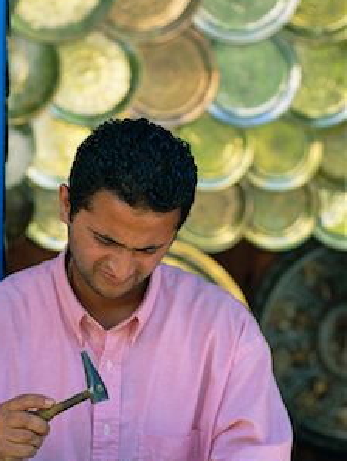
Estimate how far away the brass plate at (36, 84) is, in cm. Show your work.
Opposite edges: (22, 35), (22, 123)
Physical size ~ 26.3 cm
Size in pixels = 123 - 35 = 88 px
Focal length ~ 1490 px
Distance from the camera = focal length * physical size / size in pixels = 1490 * 26.3 / 88 = 445.3 cm
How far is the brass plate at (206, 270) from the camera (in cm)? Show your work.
Opposite edges: (163, 258), (248, 305)
Physical size ~ 30.7 cm
Size in pixels = sqrt((248 - 163)**2 + (305 - 258)**2) = 97 px
Distance from the camera = focal length * physical size / size in pixels = 1490 * 30.7 / 97 = 471.6 cm
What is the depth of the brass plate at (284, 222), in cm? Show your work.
Opposite edges: (244, 218), (316, 218)
Physical size ~ 23.0 cm
Size in pixels = 316 - 244 = 72 px
Distance from the camera = focal length * physical size / size in pixels = 1490 * 23.0 / 72 = 476.0 cm
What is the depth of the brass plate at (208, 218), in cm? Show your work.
Opposite edges: (213, 191), (213, 253)
Physical size ~ 19.8 cm
Size in pixels = 253 - 191 = 62 px
Distance from the camera = focal length * physical size / size in pixels = 1490 * 19.8 / 62 = 475.8 cm
